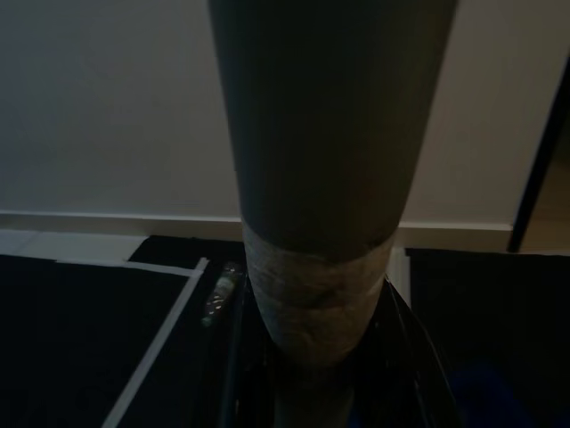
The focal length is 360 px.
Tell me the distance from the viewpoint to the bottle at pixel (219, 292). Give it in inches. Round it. 35in
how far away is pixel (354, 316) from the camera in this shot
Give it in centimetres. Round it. 6cm
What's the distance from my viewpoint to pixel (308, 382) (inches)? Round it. 3in
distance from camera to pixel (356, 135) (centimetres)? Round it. 5cm
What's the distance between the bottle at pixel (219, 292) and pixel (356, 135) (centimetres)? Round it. 89cm
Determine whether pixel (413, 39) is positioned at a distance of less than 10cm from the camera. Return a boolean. true
